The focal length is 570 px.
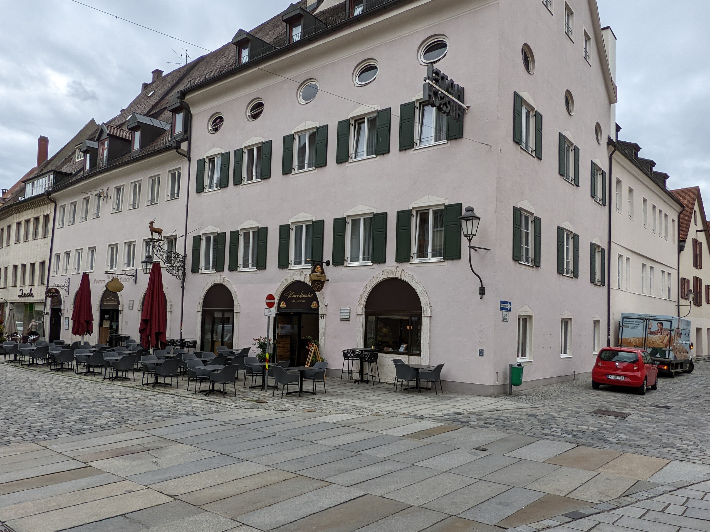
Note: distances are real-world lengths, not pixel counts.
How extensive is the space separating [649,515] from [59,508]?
19.3 feet

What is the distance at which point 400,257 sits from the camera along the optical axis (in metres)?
17.8

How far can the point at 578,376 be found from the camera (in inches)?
860

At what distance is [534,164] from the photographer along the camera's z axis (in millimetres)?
18709

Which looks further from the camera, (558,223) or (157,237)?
(157,237)

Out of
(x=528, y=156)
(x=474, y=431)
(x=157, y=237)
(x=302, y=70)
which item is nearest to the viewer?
(x=474, y=431)

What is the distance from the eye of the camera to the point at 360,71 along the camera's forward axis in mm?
20021

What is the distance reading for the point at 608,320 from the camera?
2539 centimetres

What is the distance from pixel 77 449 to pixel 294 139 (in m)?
15.4

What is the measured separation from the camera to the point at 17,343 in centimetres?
2370

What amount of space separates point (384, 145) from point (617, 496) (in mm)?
13962

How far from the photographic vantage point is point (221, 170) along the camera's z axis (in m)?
24.7

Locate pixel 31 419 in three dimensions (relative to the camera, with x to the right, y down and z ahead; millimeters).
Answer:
(-6008, 2860, 10588)

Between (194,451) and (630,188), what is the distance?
27898 millimetres

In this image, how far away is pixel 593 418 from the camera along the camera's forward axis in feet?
40.4

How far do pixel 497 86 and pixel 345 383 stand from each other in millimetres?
9938

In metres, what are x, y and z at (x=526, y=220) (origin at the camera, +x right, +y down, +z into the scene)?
(5.53, -1.45, 18.40)

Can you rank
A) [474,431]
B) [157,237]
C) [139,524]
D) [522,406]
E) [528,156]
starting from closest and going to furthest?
[139,524]
[474,431]
[522,406]
[528,156]
[157,237]

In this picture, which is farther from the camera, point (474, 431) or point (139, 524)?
point (474, 431)

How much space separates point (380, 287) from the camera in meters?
18.2

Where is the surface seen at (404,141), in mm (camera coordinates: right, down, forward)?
(1560, -3893, 18128)

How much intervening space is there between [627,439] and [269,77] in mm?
18754
